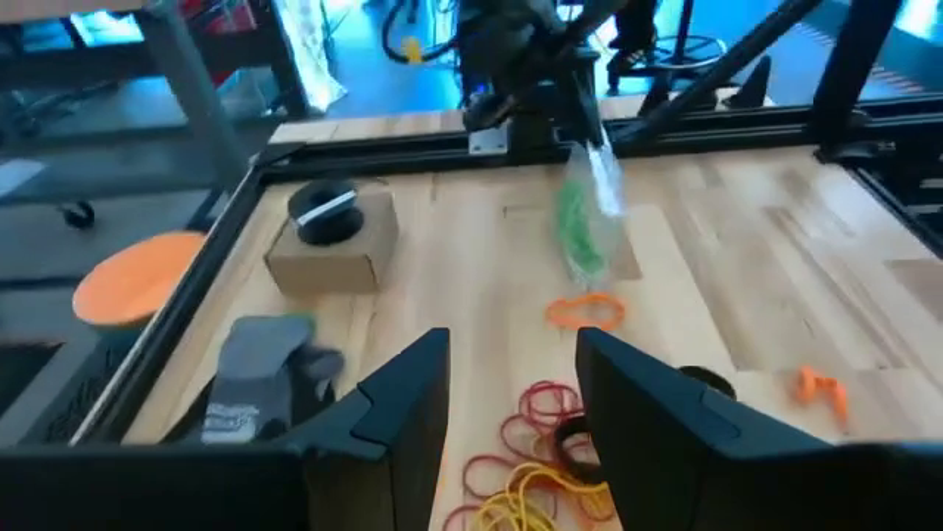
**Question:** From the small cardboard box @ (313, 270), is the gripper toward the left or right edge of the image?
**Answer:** right

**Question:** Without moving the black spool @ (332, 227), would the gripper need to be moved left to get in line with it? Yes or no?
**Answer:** Yes.

